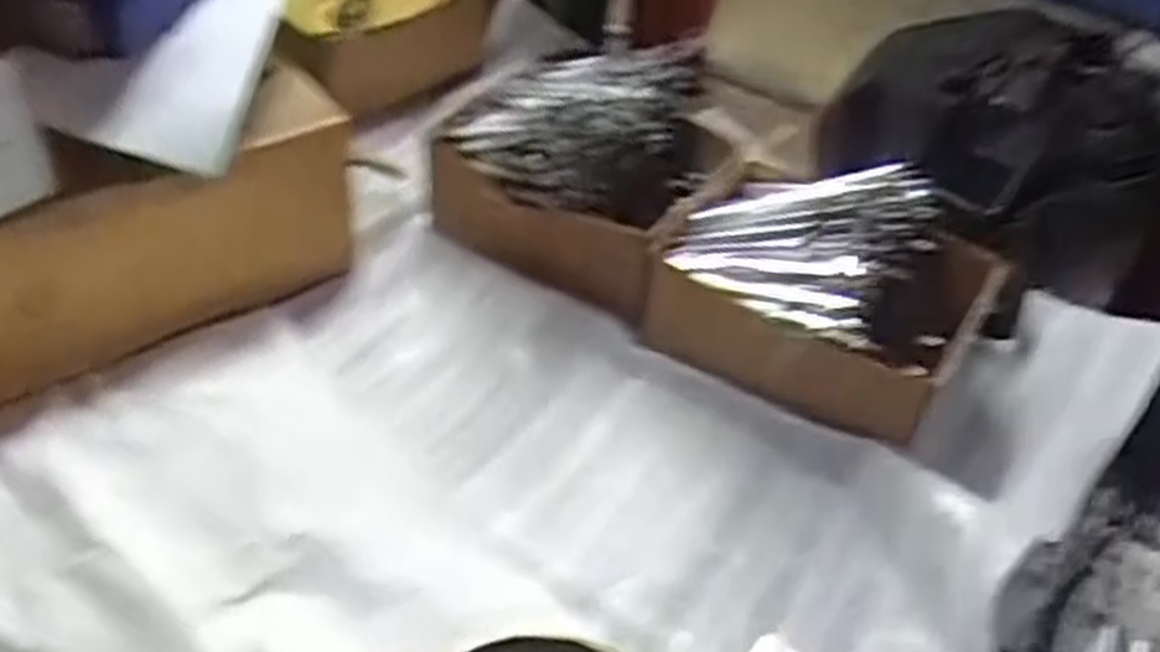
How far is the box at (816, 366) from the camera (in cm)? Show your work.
Edges: (653, 228), (965, 355)
Physical span ≈ 18.3 cm
Span in the image = √((965 − 653)² + (355 − 228)²) = 337 px
Focal length ≈ 980 px
Depth = focal length × physical span / span in the image = 980 × 18.3 / 337 = 53.2 cm
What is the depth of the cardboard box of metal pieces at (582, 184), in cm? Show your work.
Edges: (430, 166), (731, 166)
Physical span ≈ 18.0 cm
Span in the image = 731 − 430 = 301 px
Depth = focal length × physical span / span in the image = 980 × 18.0 / 301 = 58.6 cm
